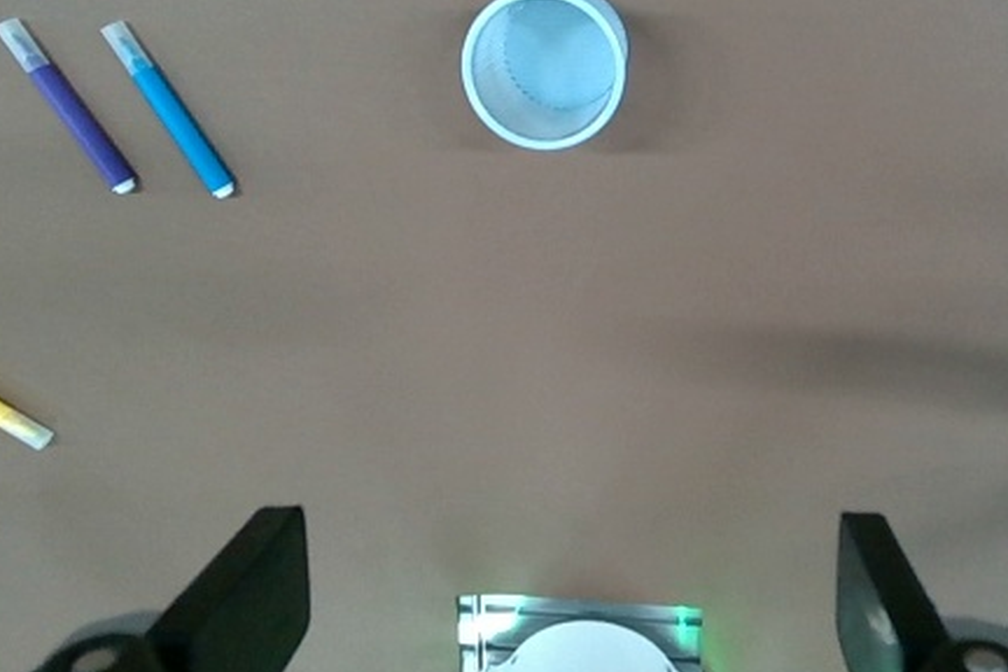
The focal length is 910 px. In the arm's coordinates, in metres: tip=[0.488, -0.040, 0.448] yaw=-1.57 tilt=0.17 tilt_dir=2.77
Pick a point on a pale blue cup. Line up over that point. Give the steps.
Pale blue cup: at (549, 64)
Going straight down, the gripper lands at: (662, 111)
Offset right in the image ≈ -0.072 m
Offset up in the image ≈ 0.034 m
Image right, in the arm's axes = (cos(yaw), sin(yaw)) = (cos(-1.57), sin(-1.57)) = (0.001, -1.000)
Image up, in the arm's axes = (-sin(yaw), cos(yaw)) = (1.000, 0.001)
Move = offset right × image right + offset up × image up = -0.072 × (0.001, -1.000) + 0.034 × (1.000, 0.001) = (0.034, 0.072) m
New position = tip + move = (0.488, -0.040) + (0.034, 0.072) = (0.522, 0.032) m
Distance to move = √(0.034² + 0.072²) = 0.080 m
Already lined up (within 0.02 m)? 0.080 ≥ 0.02, so no
